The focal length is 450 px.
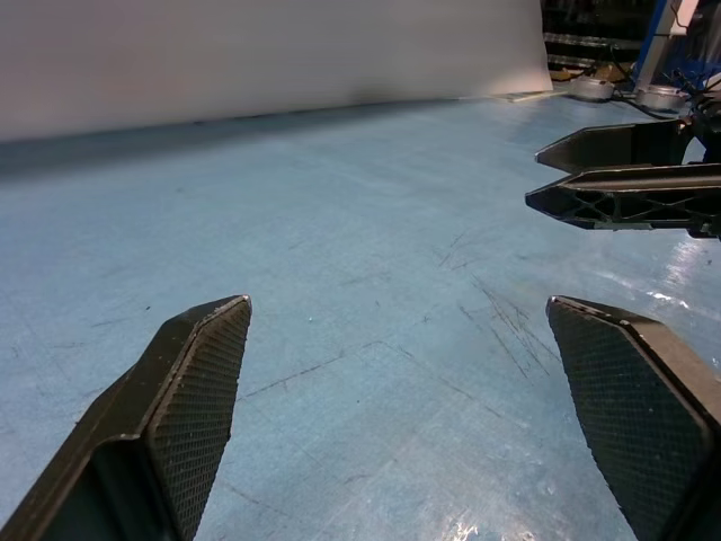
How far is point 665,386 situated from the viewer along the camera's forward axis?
0.214ft

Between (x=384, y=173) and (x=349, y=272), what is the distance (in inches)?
7.92

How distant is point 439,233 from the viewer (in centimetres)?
34.0

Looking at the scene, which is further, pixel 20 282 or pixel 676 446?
pixel 20 282

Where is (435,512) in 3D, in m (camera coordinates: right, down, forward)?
(0.026, 0.081, 0.150)

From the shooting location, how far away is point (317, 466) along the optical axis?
162 mm

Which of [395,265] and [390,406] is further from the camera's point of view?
[395,265]

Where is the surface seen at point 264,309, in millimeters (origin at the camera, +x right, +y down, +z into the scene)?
(-52, 19, 242)

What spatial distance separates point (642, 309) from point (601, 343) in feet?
0.730

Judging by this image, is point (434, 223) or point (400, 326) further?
point (434, 223)

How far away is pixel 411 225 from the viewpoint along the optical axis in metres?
0.348

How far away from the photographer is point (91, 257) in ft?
0.901

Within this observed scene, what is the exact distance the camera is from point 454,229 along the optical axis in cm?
34.9

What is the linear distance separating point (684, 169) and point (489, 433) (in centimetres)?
13.4

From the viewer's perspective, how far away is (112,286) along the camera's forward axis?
0.249 m

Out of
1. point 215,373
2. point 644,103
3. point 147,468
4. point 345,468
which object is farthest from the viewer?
point 644,103

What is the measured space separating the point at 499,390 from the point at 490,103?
2.534 ft

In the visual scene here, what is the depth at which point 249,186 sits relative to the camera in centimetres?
39.8

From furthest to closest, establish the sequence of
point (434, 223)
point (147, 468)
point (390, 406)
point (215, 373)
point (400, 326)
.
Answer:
point (434, 223) → point (400, 326) → point (390, 406) → point (215, 373) → point (147, 468)

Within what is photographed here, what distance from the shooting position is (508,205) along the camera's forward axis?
39.9cm

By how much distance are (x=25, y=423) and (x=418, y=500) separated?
151 millimetres

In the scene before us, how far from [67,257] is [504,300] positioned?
0.884ft

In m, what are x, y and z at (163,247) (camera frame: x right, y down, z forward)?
(-0.129, -0.018, 0.293)
